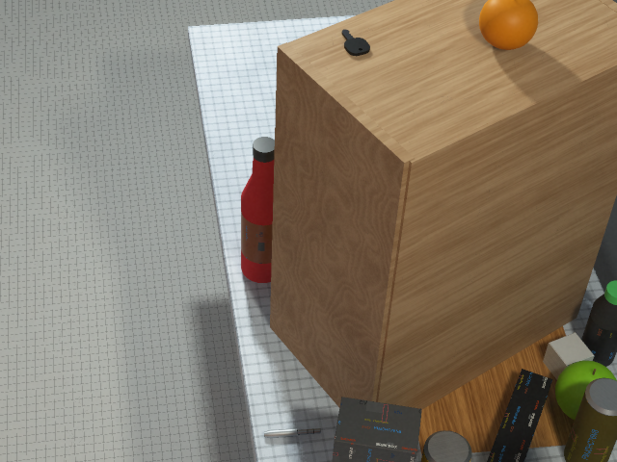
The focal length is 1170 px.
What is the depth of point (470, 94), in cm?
118.7
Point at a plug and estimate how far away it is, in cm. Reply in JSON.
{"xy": [290, 432], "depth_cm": 144.1}
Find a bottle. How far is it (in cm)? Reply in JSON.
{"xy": [258, 214], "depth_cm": 152.2}
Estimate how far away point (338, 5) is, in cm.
333.3
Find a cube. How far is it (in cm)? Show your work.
Position in the image: (566, 353)
Edge pixels: (545, 364), (584, 344)
Apparent size = sqrt((584 - 545)^2 + (364 - 344)^2) = 44 px
True size ≈ 5.7 cm
Distance = focal length * true size / apparent size = 1170 * 5.7 / 44 = 151.6 cm
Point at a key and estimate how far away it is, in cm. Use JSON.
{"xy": [355, 44], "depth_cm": 123.1}
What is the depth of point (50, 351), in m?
2.440
